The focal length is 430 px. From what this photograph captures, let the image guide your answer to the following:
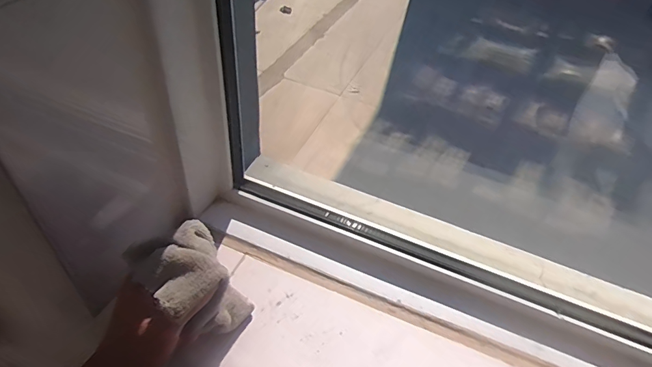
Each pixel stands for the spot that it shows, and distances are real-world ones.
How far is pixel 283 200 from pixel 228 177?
7.6cm

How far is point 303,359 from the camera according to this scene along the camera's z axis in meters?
0.425

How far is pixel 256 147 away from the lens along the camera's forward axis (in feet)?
2.200

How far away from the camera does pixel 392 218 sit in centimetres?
60.8

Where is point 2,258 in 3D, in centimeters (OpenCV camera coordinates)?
(-52.4, 12.1, 69.7)

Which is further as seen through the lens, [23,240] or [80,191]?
[23,240]

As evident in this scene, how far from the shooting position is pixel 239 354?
1.405 ft

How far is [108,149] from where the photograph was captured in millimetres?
639

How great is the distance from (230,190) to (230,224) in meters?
0.043

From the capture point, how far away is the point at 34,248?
2.345ft

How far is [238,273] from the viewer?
0.484 m

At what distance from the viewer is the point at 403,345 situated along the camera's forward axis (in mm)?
444

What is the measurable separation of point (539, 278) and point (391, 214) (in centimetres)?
20.5

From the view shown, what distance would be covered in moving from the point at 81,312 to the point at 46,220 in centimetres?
49.8

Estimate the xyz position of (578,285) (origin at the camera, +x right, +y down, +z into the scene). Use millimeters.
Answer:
(324, 131, 551)

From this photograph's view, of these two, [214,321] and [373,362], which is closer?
[214,321]

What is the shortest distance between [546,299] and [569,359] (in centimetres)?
6.1

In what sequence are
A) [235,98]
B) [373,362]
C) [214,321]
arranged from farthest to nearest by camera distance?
1. [235,98]
2. [373,362]
3. [214,321]

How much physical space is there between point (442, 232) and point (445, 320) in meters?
0.154

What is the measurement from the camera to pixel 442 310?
47.0cm

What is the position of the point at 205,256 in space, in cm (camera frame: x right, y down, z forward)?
(-10.4, 6.3, 37.0)

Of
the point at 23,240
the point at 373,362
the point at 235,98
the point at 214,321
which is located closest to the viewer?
the point at 214,321

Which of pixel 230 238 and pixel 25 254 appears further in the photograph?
pixel 25 254
